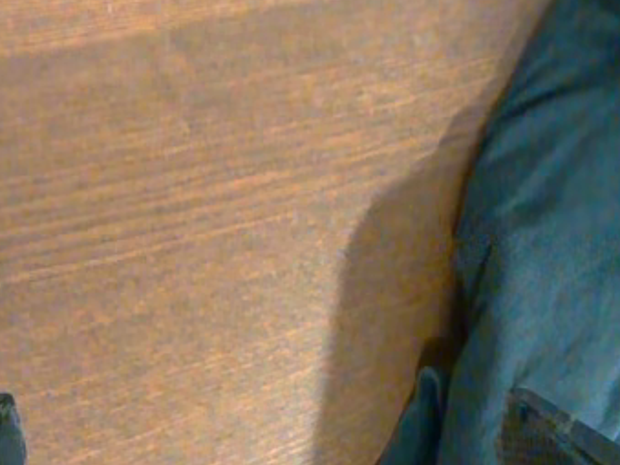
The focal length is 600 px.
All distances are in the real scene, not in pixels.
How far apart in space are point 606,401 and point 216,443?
0.541 feet

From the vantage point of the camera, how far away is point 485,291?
10.52 inches

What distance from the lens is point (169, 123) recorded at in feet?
0.905

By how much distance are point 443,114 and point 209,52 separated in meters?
0.129

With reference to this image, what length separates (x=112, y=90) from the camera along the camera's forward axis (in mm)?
271

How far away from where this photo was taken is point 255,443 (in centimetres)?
26.4

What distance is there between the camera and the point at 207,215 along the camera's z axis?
275 millimetres

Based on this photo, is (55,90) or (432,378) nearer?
(55,90)

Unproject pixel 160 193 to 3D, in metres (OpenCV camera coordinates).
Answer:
(-0.069, -0.018, 0.269)

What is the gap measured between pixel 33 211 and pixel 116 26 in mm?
97

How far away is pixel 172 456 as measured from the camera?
9.94 inches

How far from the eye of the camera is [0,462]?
86 mm

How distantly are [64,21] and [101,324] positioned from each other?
143 millimetres

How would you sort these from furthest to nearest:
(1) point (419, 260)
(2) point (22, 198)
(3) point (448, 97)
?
(3) point (448, 97), (1) point (419, 260), (2) point (22, 198)

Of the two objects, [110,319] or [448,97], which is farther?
[448,97]

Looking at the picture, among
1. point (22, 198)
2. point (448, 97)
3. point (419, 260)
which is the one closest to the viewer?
point (22, 198)

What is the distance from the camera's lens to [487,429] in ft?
0.806

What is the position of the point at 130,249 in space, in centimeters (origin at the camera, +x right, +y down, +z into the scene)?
(-8.0, 0.8, 26.1)

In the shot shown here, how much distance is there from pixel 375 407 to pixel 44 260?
0.539 ft

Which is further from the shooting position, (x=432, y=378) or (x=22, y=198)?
(x=432, y=378)

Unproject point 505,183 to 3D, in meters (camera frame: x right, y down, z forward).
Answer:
(0.094, -0.024, 0.294)

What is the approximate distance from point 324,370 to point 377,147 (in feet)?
0.377

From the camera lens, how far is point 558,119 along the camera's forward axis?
31.4 centimetres
